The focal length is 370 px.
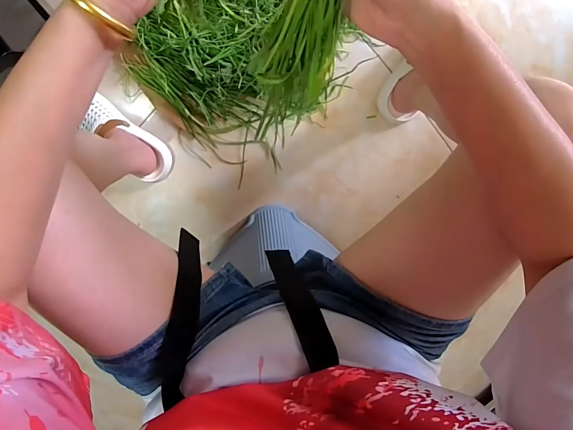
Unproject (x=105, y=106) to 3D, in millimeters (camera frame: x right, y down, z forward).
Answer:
(-334, -189, 605)

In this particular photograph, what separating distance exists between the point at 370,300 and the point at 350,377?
0.160 m

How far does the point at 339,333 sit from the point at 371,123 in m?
0.480

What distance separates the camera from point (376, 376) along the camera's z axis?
24.9cm

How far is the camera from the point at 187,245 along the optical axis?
439mm

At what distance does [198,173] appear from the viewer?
707mm

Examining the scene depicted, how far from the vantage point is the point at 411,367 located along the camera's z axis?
14.23 inches

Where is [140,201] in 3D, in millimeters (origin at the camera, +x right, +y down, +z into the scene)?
(-292, -21, 710)

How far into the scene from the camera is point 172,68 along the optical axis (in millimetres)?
612

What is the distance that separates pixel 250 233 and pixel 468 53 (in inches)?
22.39

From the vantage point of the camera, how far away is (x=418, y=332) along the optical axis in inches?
15.01

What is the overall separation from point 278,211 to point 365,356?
1.393 feet

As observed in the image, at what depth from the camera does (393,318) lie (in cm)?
38.7

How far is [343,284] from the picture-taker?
0.428 meters

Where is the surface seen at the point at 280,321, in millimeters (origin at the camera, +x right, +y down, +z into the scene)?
(-7, 108, 370)

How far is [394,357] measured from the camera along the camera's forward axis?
36.2 cm
